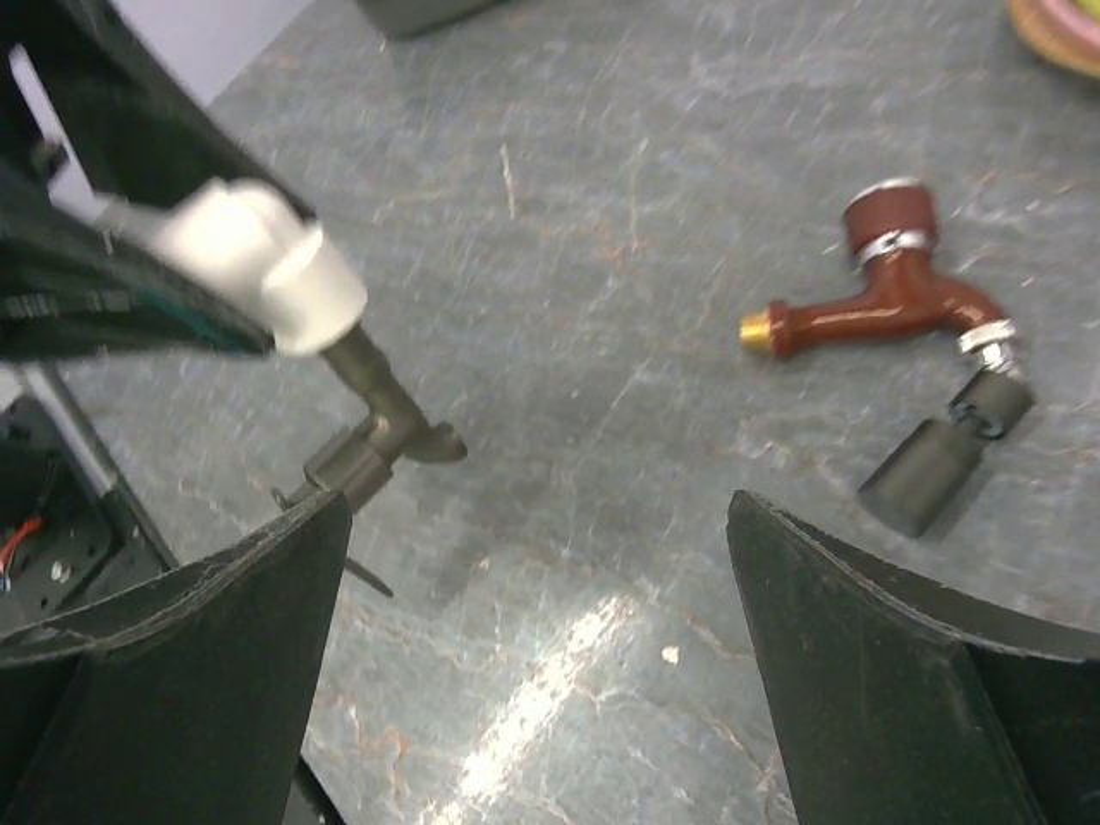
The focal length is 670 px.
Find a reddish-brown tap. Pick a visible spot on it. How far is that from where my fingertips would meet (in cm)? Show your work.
Where the fingertips would meet: pixel (538, 508), depth ~ 14.9 cm
Reddish-brown tap: pixel (906, 299), depth ~ 28.4 cm
Ahead = object depth - fingertip depth = 28.4 - 14.9 = 13.5 cm
Right of the fingertips ~ 15.5 cm
Down from the fingertips ~ -6.9 cm
Straight-line distance = sqrt(ahead**2 + right**2 + down**2) = sqrt(13.5**2 + 15.5**2 + (-6.9)**2) = 21.7 cm
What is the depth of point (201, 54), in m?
0.666
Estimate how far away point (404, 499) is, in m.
0.357
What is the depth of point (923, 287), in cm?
28.2
